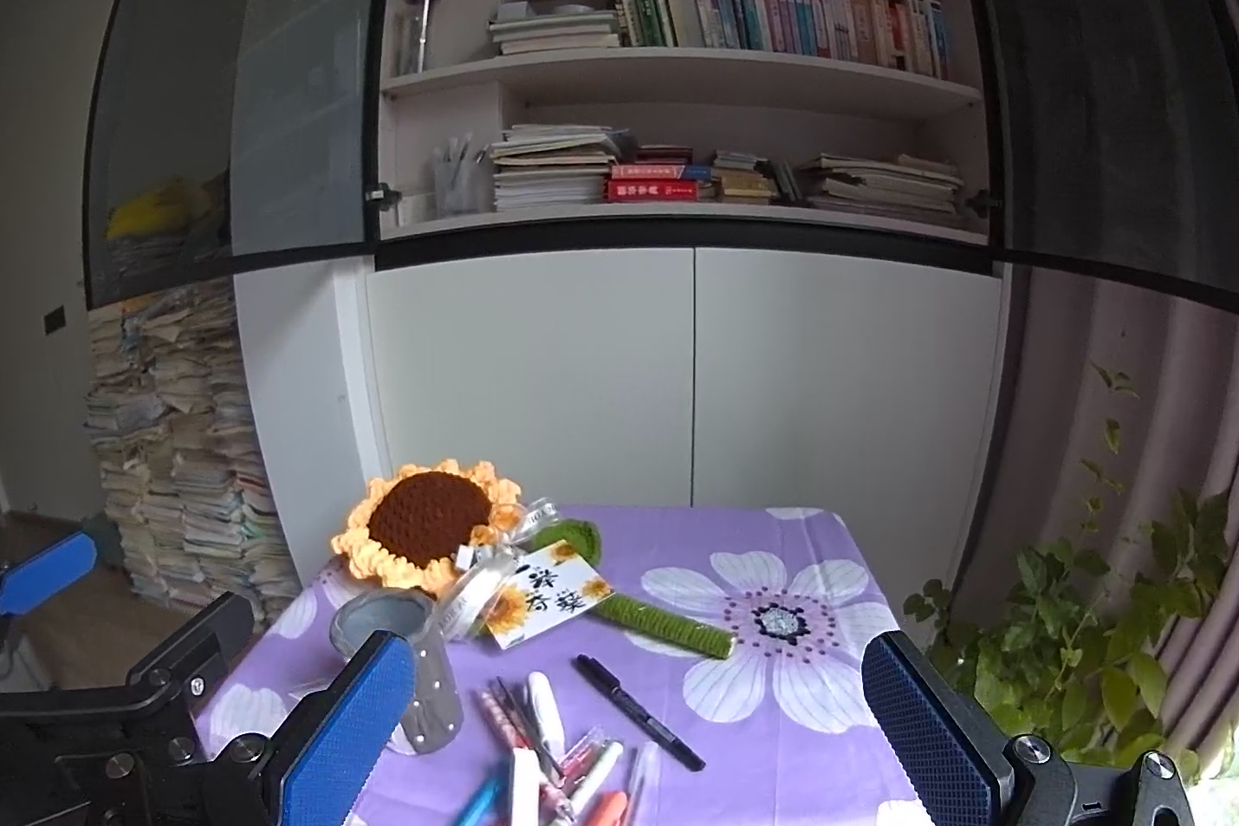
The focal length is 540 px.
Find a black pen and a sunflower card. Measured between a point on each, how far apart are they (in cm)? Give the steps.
Black pen: at (588, 666), depth ≈ 40.0 cm
Sunflower card: at (554, 583), depth ≈ 46.2 cm
Offset across the image ≈ 6.4 cm
Depth offset = 46.2 − 40.0 = 6.2 cm
Total distance = √(offset across the image² + depth offset²) = √(6.4² + 6.2²) = 8.9 cm
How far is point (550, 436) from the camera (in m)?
0.849
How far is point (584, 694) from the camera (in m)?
0.380
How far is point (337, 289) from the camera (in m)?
0.699
